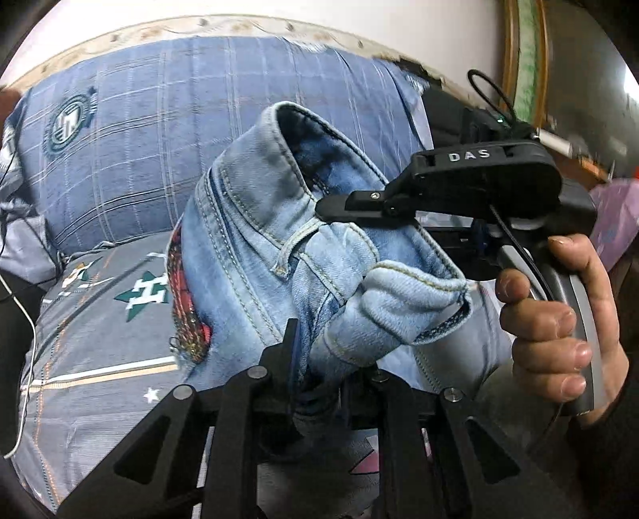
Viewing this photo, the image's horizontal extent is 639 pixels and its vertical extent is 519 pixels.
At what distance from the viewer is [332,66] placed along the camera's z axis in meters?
0.468

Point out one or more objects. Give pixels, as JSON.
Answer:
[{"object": "bed", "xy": [100, 339]}, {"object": "jeans", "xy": [280, 224]}]

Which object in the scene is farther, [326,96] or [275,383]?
[326,96]

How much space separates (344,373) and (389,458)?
0.042 meters

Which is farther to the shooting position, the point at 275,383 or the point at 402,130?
the point at 402,130

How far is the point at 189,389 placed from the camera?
6.6 centimetres

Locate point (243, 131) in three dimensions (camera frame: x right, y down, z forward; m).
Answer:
(-0.150, -0.277, 0.432)

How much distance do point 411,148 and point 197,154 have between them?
0.579 m

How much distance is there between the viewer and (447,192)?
9.3 cm

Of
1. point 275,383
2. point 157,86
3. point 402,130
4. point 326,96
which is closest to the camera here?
point 275,383

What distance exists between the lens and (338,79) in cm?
48.6

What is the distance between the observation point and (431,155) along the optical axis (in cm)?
9.0

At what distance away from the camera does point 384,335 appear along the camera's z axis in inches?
3.01

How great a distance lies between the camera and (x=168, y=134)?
36.2 centimetres

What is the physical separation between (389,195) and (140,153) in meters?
0.476

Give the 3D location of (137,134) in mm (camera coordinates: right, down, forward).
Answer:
(-345, -256, 328)

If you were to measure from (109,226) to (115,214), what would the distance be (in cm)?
2.8

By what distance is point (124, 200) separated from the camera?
0.355 metres
